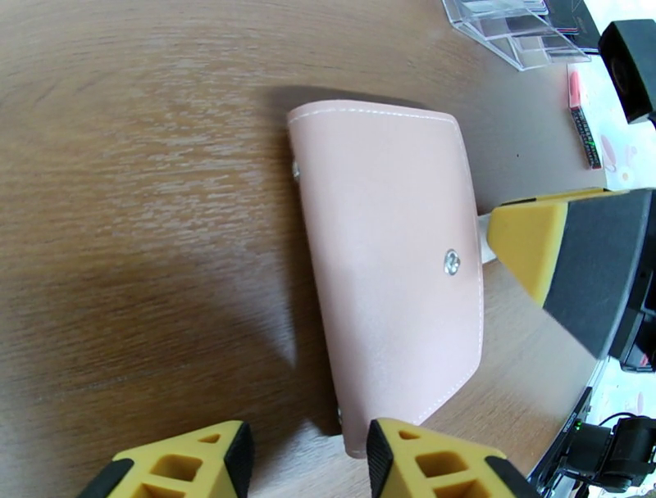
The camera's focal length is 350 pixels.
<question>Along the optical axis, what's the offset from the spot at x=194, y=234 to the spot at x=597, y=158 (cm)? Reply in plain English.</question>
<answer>20.1 cm, approximately.</answer>
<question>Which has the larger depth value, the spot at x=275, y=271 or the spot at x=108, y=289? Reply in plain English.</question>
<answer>The spot at x=275, y=271, by depth.</answer>
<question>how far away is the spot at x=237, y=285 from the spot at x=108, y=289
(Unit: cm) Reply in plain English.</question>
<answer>Approximately 3.4 cm.</answer>
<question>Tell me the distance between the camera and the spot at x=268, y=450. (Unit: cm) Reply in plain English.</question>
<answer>About 9.4 cm.</answer>
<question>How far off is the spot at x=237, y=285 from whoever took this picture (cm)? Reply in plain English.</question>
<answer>8.9 cm from the camera.</answer>
